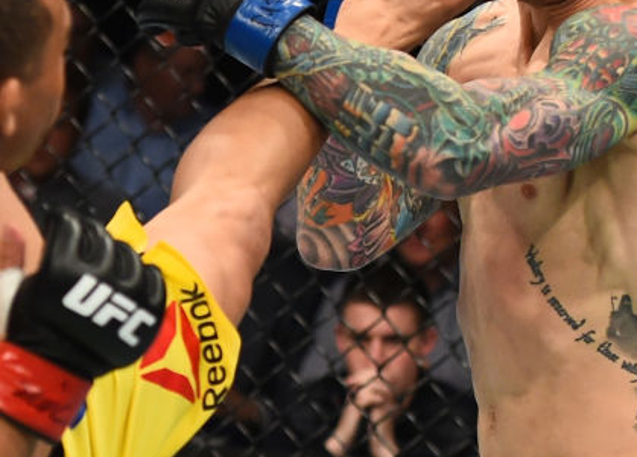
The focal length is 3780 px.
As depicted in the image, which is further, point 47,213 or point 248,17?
point 248,17

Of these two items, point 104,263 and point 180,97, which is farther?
point 180,97

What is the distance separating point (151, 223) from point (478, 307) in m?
0.68

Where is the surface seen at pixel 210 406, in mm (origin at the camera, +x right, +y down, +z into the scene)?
(-99, 162, 3446)

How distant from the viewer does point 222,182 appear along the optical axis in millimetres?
3349

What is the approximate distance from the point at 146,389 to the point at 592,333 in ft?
2.16

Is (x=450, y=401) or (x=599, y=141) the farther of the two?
(x=450, y=401)

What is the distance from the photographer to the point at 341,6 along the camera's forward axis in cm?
368

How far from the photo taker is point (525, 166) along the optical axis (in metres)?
3.58

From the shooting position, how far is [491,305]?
3993mm

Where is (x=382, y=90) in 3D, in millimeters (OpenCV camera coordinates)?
(59, -128, 3489)

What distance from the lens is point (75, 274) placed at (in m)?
2.63

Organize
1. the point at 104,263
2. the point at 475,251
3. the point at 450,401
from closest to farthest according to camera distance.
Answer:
the point at 104,263, the point at 475,251, the point at 450,401

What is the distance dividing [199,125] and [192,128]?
6 centimetres

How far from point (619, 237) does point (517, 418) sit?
0.88 feet

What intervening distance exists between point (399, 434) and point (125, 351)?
5.19 metres

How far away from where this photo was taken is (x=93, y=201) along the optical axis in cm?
784

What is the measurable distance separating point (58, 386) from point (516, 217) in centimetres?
134

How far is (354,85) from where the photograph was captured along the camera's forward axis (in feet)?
11.4

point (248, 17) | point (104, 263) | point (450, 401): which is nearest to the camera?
point (104, 263)

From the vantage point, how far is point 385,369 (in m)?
7.70

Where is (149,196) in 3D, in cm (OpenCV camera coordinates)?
(-36, -7, 815)

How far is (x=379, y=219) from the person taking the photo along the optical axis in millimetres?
4184
